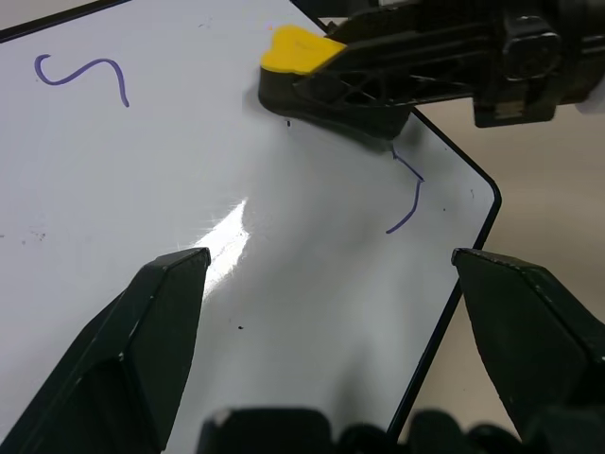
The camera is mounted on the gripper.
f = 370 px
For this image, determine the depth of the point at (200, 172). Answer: 5.7 inches
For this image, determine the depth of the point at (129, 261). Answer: 4.9 inches
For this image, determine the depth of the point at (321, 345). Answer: 5.4 inches
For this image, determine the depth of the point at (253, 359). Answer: 5.0 inches
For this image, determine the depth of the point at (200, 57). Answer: 6.5 inches
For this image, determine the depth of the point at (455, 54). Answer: 4.7 inches
